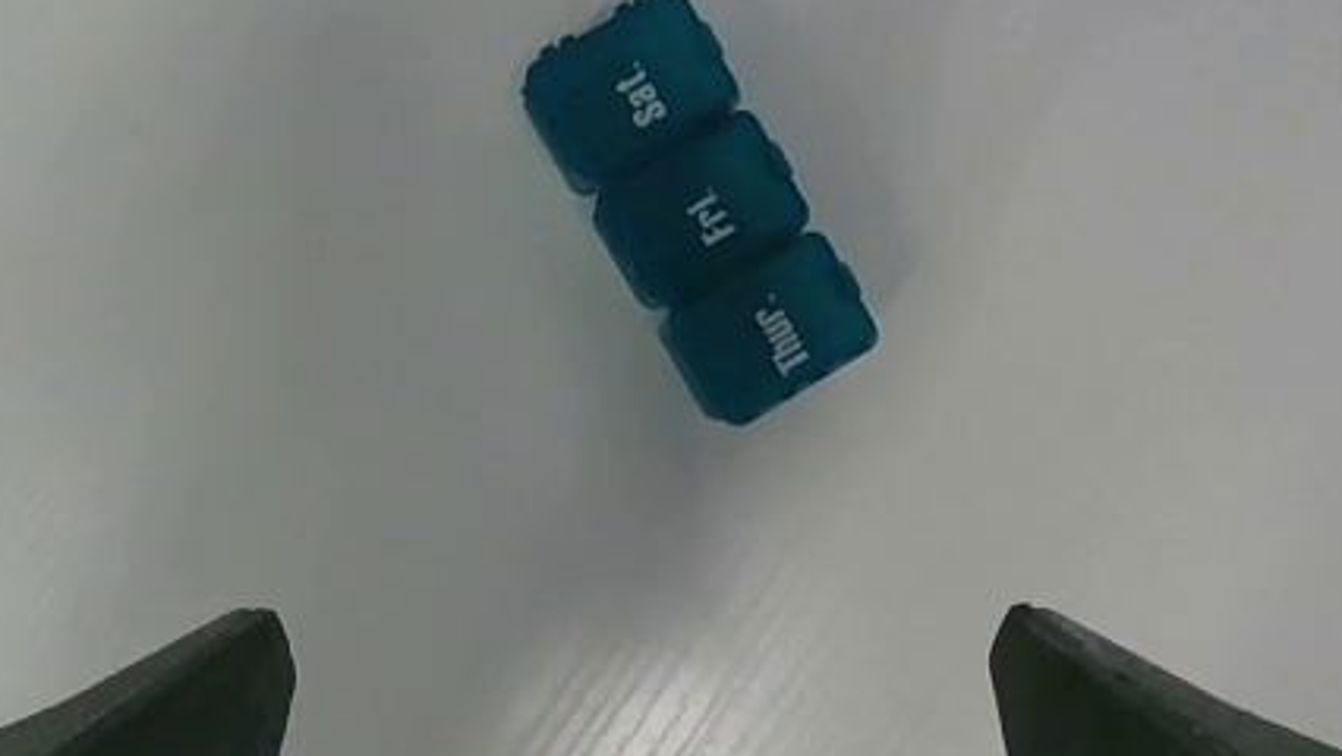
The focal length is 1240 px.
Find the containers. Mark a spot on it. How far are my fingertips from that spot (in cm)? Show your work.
Where the fingertips would meet: at (637, 635), depth ≈ 14.9 cm
Containers: at (700, 250), depth ≈ 25.4 cm
Ahead = object depth - fingertip depth = 25.4 - 14.9 = 10.5 cm
Right of the fingertips ≈ 1.2 cm
Down from the fingertips ≈ -6.7 cm
Distance = √(ahead² + right² + down²) = √(10.5² + 1.2² + (-6.7)²) = 12.5 cm
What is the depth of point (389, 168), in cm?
26.7
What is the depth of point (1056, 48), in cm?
28.3
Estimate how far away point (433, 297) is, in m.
0.269
